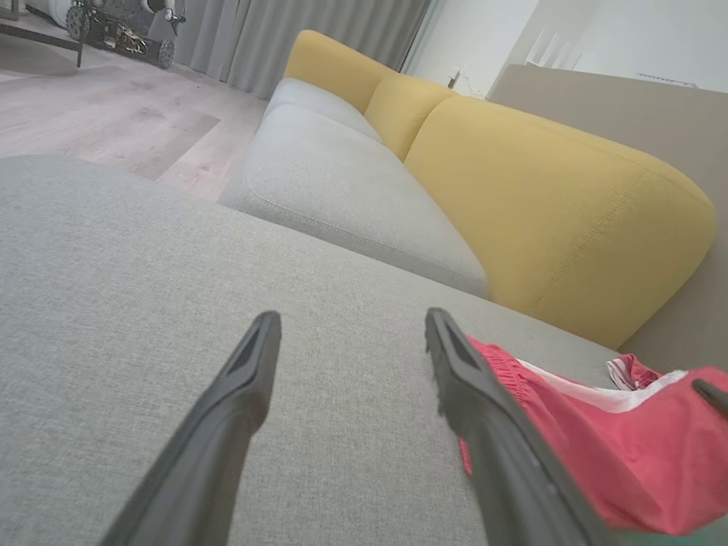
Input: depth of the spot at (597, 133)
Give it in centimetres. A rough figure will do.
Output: 115
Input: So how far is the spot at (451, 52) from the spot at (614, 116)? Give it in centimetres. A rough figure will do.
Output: 162
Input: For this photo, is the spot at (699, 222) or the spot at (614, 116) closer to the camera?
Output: spot at (699, 222)
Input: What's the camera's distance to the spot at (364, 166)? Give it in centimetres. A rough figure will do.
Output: 99
